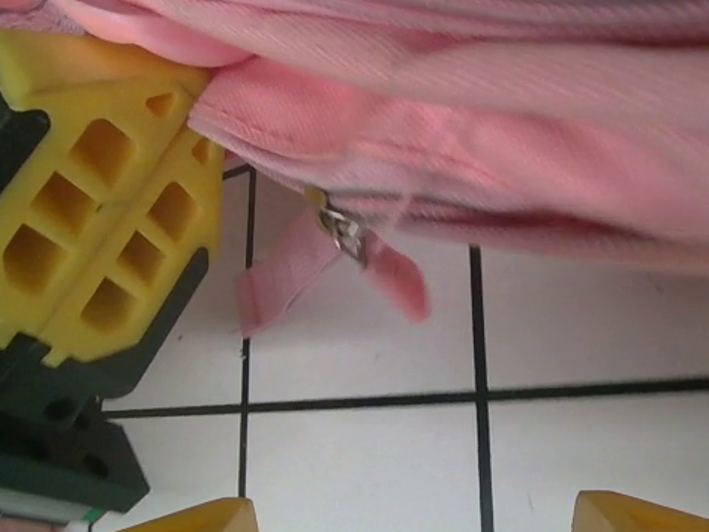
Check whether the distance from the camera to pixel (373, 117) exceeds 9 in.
no
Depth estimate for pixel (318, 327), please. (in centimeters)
Roughly 21.2 cm from the viewpoint.
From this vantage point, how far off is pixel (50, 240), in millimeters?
109 mm or so.
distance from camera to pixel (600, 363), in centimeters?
It's 14.9 cm away.
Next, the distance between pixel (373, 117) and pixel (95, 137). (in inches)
Somewhere around 2.1 in.
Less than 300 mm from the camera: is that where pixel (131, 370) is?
yes
